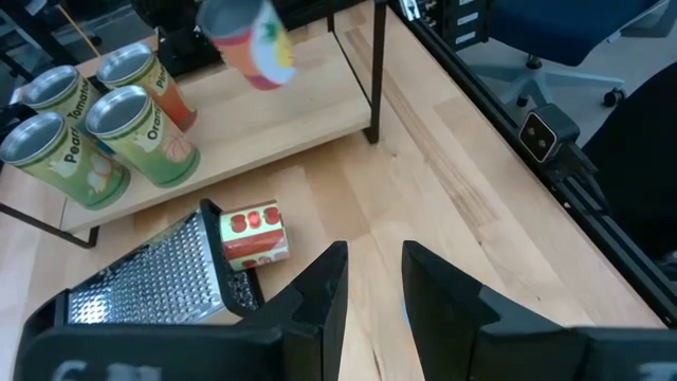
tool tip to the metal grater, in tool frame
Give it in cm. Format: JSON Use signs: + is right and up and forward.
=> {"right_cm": -18, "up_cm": -13, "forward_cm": 17}
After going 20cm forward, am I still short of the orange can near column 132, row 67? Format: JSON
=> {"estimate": true}
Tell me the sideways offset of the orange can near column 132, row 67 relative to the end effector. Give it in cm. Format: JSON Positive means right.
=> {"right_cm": -25}
